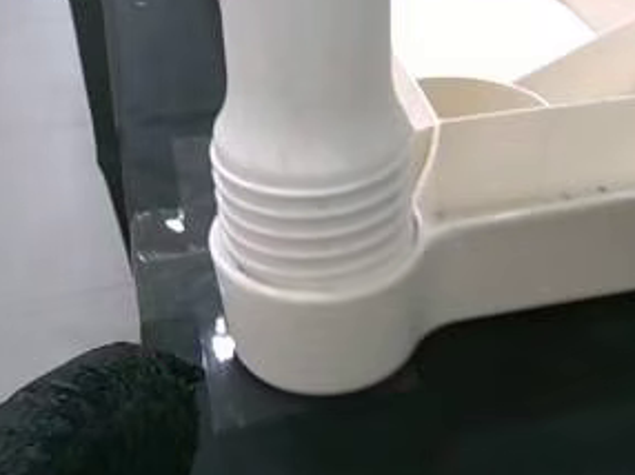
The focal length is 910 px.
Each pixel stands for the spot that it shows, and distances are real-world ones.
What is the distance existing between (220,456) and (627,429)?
0.09 metres

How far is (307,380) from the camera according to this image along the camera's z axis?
21.4 centimetres

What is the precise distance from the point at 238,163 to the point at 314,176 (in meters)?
0.02

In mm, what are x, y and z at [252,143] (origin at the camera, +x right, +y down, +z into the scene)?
(-13, -19, 190)

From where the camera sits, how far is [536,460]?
7.78 inches

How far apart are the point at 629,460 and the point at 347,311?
0.237 feet

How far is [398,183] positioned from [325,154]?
0.066ft

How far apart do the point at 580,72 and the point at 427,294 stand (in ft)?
0.34

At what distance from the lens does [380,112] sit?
189mm

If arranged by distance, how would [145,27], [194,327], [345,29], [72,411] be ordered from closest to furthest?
[72,411] < [345,29] < [194,327] < [145,27]

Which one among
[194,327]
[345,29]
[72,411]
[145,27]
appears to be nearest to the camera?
[72,411]

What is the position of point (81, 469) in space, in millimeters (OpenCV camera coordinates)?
(-19, 19, 75)

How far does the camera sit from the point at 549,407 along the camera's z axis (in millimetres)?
209

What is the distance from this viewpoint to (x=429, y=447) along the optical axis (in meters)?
0.20

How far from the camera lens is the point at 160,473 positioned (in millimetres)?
92

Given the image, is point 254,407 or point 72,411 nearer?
point 72,411

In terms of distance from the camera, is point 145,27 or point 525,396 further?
point 145,27

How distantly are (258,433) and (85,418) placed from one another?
5.25 inches

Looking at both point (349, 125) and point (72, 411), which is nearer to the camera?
point (72, 411)

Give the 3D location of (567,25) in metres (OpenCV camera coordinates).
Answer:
(0.102, -0.086, 0.364)

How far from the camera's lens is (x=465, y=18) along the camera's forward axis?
367 millimetres

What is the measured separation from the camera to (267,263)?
20.1cm

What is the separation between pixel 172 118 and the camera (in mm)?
333
